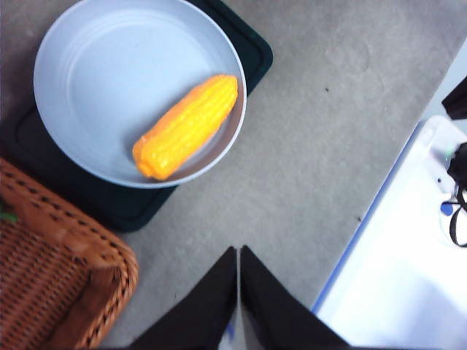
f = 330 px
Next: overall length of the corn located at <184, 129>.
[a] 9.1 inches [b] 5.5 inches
b
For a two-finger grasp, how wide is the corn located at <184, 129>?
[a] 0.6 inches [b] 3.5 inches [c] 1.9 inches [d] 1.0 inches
c
